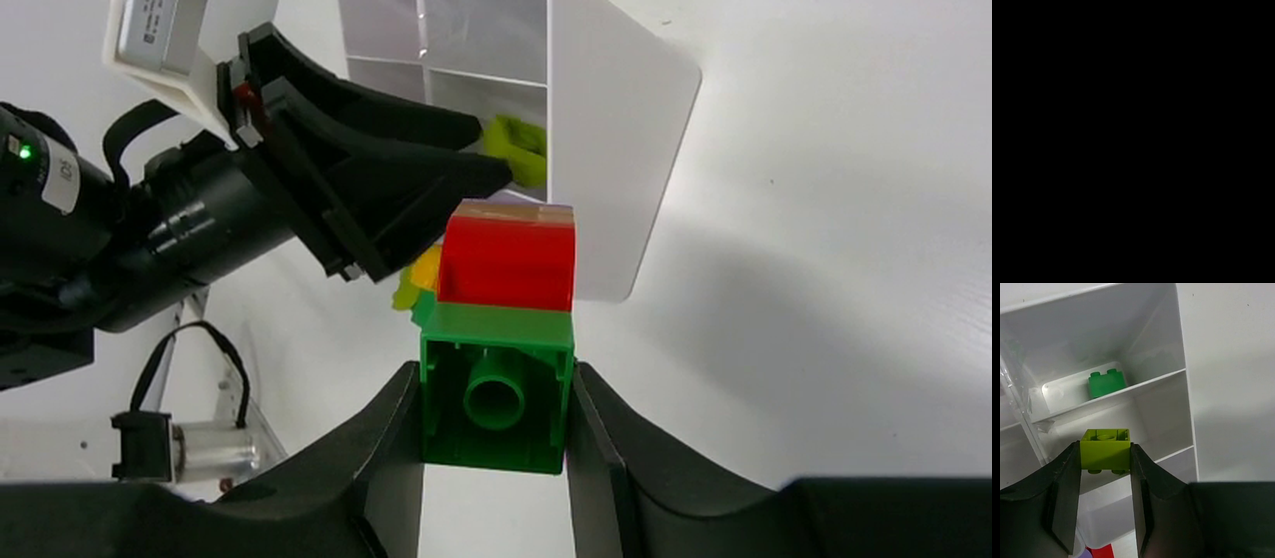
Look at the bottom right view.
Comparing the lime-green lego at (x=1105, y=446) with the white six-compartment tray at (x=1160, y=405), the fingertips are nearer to the lime-green lego.
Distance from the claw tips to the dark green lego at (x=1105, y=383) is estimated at 7.6 centimetres.
